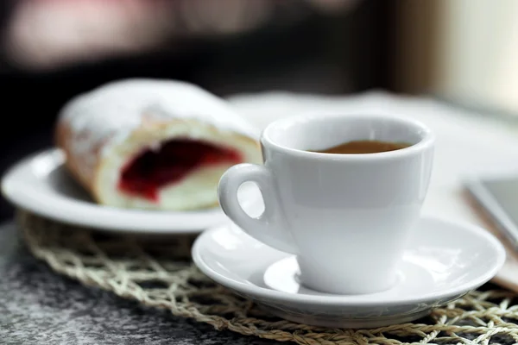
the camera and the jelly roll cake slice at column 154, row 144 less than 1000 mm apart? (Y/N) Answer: Y
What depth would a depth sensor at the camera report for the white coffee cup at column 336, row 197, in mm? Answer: 428 mm
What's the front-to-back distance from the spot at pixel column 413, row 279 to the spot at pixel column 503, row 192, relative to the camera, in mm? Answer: 75 mm
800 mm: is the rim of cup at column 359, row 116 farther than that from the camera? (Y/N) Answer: N
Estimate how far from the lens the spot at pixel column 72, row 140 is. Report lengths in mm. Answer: 593 mm
